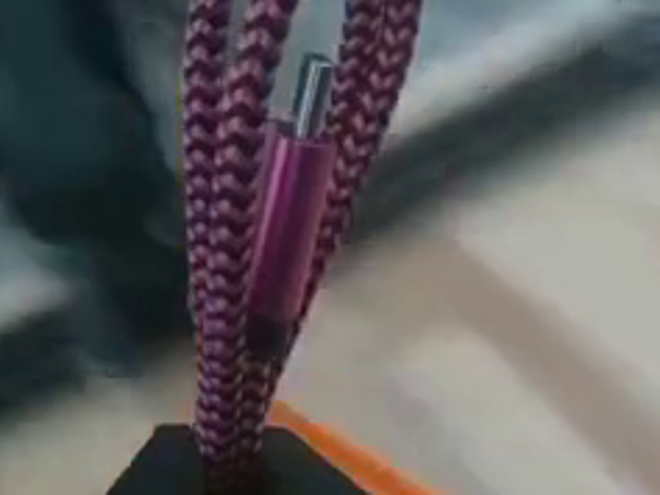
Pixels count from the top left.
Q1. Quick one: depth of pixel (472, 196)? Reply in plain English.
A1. The distance between the lens and pixel (472, 196) is 60.5 cm.

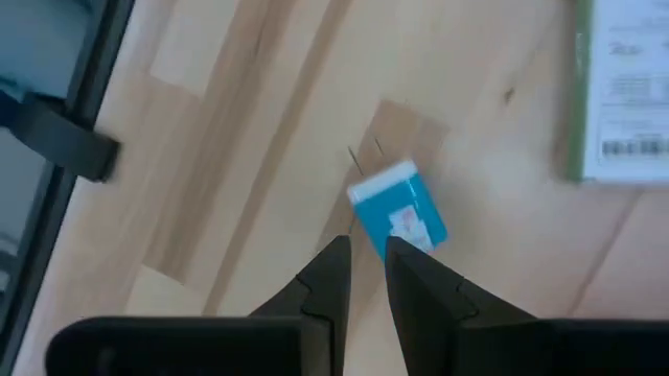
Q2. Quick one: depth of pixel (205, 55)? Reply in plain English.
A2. The distance between the lens and pixel (205, 55) is 18.1 cm.

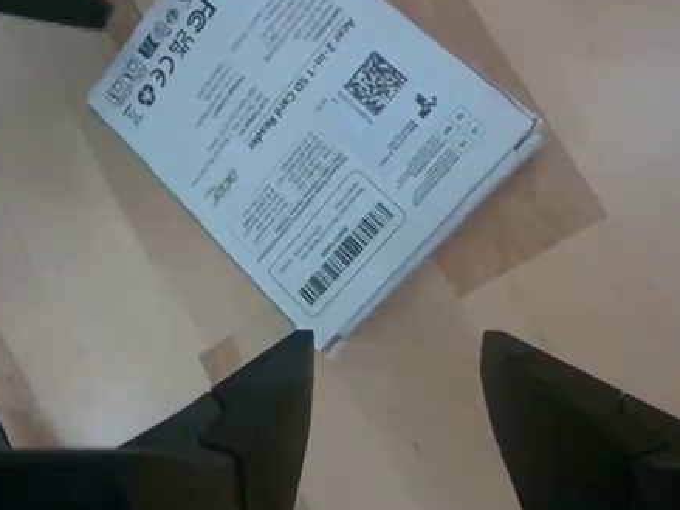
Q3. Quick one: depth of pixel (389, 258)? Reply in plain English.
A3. The distance between the lens and pixel (389, 258) is 15.0 cm.

